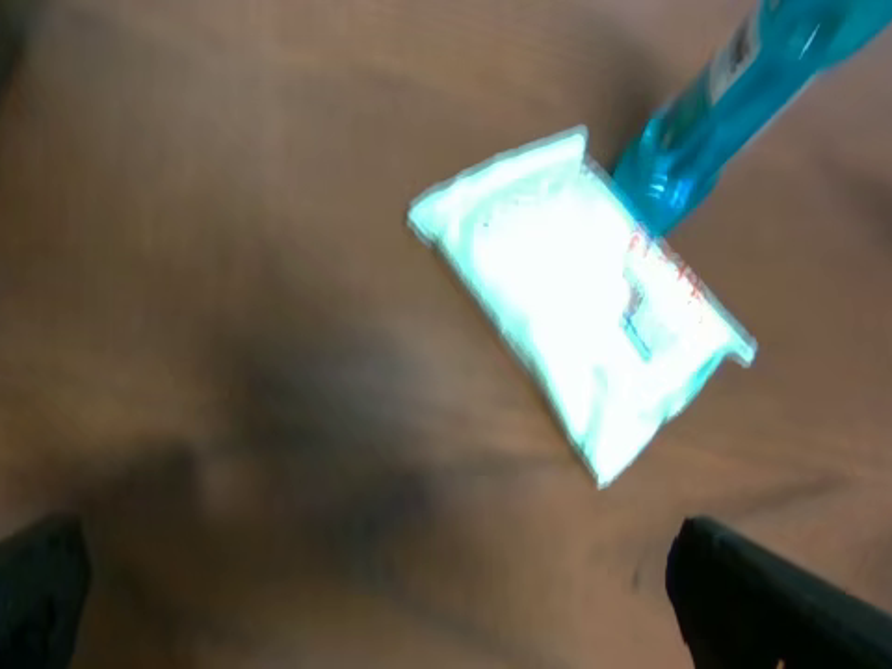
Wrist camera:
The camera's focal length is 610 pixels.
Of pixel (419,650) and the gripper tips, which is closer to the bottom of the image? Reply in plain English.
Pixel (419,650) is nearer the bottom of the image than the gripper tips.
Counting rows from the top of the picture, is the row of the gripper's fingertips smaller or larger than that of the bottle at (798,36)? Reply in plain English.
The row number is larger for the gripper's fingertips.
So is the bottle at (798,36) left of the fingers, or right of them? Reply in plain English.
That's right.
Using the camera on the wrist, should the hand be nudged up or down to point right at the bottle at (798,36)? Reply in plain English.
Move up in the image.
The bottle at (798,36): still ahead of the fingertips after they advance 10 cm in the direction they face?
Yes.
